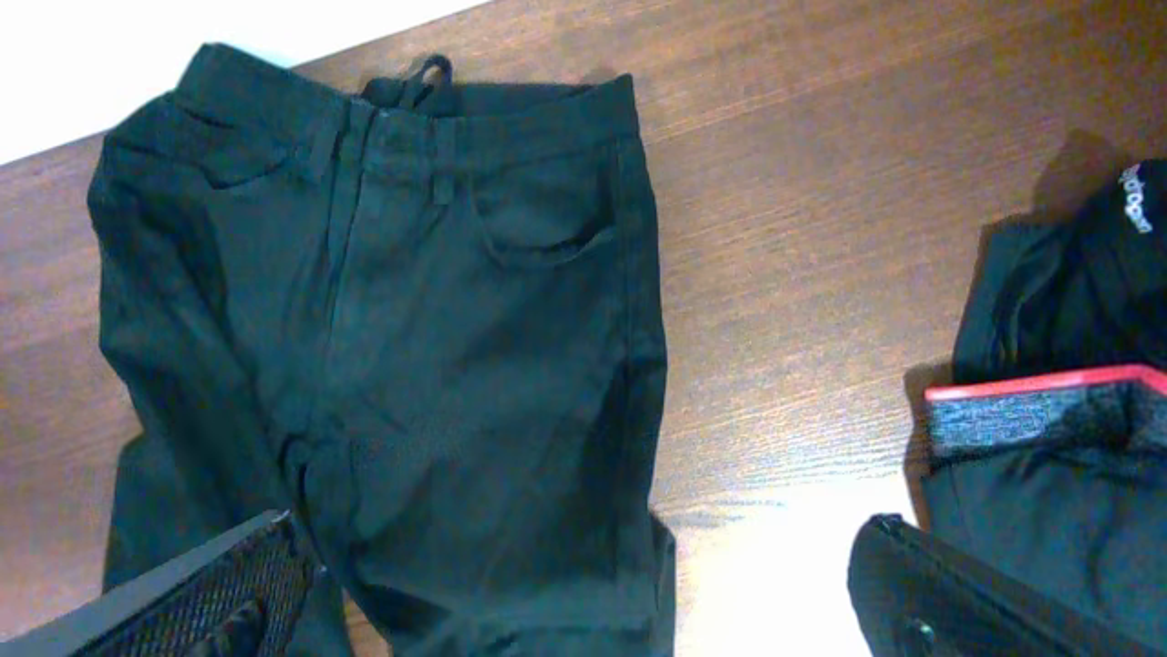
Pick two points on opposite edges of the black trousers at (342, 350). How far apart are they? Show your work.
Physical span ≈ 37.2 cm
Endpoints: (104, 350), (664, 350)
Apparent span = 664 - 104 = 560 px
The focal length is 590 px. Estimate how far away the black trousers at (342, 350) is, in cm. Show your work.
Distance = focal length × physical span / apparent span = 590 × 37.2 / 560 = 39.2 cm
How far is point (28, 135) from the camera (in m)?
0.450
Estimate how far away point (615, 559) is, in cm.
34.7
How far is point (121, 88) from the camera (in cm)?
42.9
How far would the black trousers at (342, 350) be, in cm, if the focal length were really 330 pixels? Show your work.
Distance = focal length × physical span / apparent span = 330 × 37.2 / 560 = 21.9 cm
